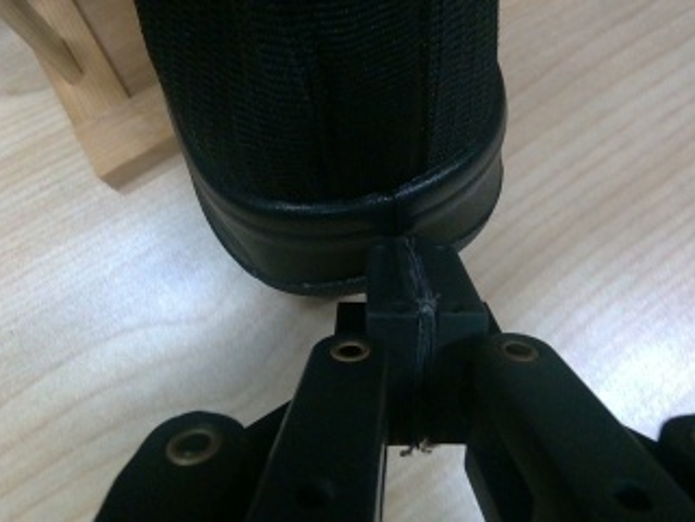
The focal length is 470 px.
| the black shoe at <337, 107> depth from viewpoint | 9.2 centimetres |
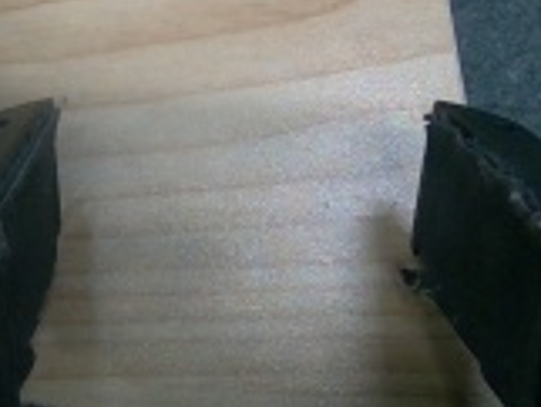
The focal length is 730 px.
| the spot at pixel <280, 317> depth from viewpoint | 10.8 centimetres |
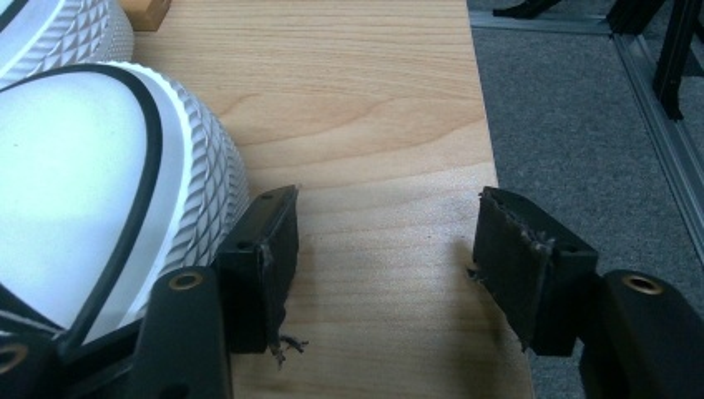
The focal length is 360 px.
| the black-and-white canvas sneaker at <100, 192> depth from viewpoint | 7.1 centimetres |
